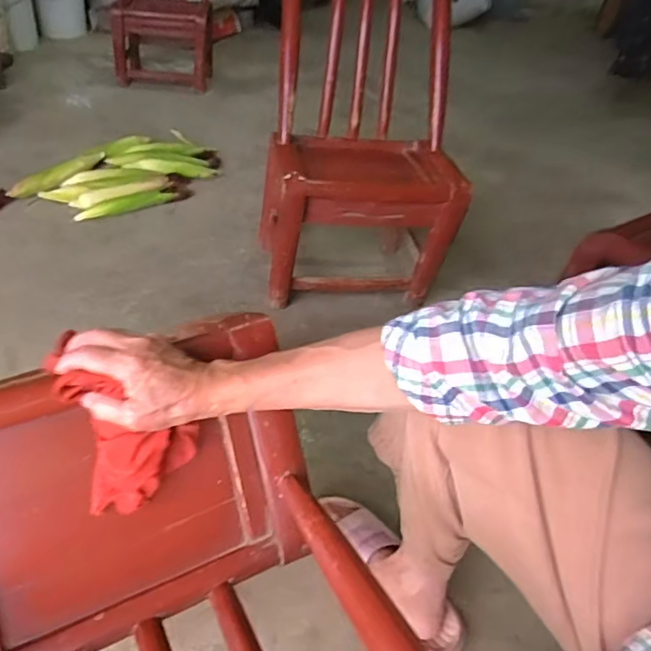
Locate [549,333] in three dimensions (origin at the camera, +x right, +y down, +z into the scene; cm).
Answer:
(13.0, 0.4, 31.7)

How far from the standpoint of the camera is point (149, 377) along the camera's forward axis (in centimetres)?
40.0

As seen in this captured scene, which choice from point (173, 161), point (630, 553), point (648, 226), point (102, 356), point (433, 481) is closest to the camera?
point (102, 356)

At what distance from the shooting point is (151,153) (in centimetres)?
162.7

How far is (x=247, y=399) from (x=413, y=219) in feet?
2.485

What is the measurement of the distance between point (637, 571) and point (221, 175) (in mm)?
1483

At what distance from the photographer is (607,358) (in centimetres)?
29.5

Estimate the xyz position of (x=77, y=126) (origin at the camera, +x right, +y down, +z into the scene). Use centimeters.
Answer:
(-95.0, -76.0, 183.4)

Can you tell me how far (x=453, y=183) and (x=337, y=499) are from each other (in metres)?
0.644

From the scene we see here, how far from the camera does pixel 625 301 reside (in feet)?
0.943

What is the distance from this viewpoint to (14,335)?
0.945 metres

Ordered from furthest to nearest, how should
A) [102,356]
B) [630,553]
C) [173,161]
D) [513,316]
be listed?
[173,161]
[630,553]
[102,356]
[513,316]

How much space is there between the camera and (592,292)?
0.313 meters

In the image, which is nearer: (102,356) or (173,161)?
(102,356)

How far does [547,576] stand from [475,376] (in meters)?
0.239

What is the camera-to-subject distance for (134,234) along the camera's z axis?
132.7 cm

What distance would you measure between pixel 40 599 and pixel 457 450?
16.14 inches

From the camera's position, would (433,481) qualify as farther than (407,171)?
No

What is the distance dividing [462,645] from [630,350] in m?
0.572

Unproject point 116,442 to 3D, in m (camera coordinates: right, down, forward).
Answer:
(-0.181, 0.101, 0.423)

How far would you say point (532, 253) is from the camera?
1616 mm

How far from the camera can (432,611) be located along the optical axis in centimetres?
66.1

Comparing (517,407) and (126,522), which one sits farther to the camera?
(126,522)
